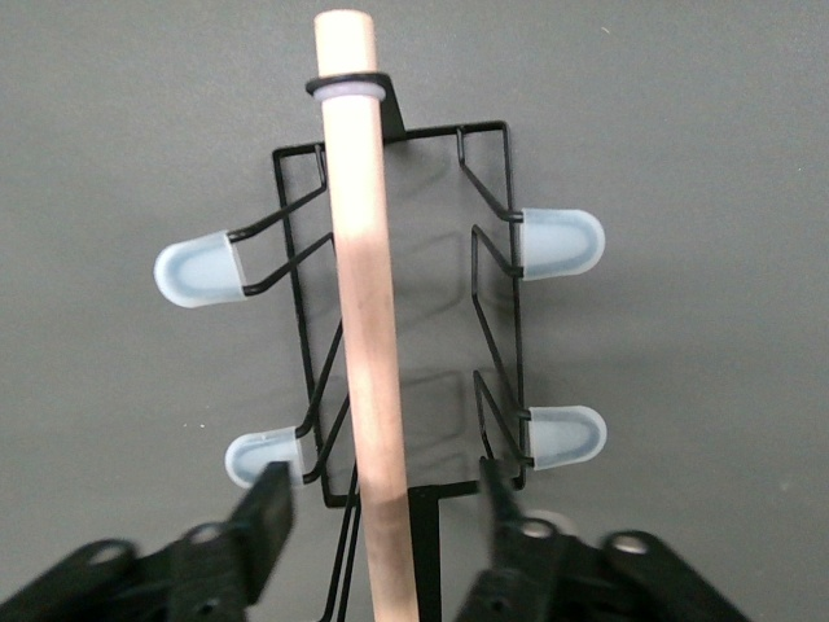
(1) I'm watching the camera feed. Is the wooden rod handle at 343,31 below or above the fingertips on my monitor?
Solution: above
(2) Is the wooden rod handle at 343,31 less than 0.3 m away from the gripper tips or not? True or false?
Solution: true
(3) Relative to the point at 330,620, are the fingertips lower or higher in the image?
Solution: higher
